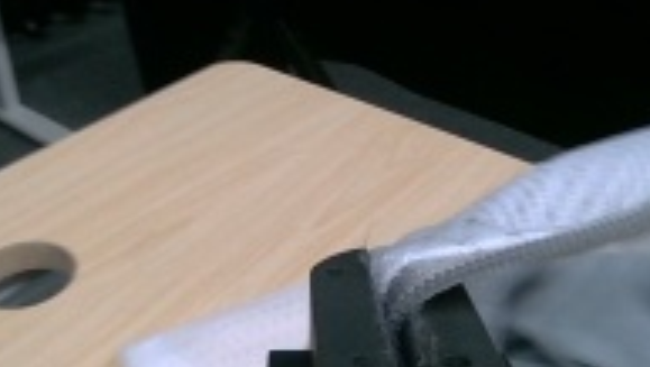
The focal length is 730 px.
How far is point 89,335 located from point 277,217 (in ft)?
0.394

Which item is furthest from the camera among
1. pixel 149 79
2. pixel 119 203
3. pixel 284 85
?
pixel 149 79

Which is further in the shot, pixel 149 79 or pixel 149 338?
pixel 149 79

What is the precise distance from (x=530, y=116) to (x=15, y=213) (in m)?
0.982

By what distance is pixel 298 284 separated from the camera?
348 mm

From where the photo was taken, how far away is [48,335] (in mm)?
313

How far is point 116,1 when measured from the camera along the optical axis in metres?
2.282

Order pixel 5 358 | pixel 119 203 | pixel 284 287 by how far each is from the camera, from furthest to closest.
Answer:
pixel 119 203 > pixel 284 287 > pixel 5 358

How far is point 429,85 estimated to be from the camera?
52.76 inches

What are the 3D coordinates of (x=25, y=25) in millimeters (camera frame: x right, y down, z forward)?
(-833, -435, 2073)

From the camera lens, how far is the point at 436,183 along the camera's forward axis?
1.387 ft

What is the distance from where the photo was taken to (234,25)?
59.57 inches

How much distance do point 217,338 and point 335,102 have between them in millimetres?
223

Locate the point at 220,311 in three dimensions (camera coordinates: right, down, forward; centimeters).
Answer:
(-4.8, 5.9, 33.0)

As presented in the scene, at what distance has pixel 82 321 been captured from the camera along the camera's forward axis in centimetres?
32.1

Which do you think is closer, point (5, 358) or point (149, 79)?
point (5, 358)

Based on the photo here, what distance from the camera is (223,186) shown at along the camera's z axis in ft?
1.356

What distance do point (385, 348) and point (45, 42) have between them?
7.110ft

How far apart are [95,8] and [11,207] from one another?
1999mm

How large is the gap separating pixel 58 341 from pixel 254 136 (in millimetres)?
191

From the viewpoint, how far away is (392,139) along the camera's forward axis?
18.12 inches

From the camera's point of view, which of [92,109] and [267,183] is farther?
[92,109]

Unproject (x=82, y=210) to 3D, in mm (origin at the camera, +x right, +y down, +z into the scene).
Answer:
(-130, 15, 389)
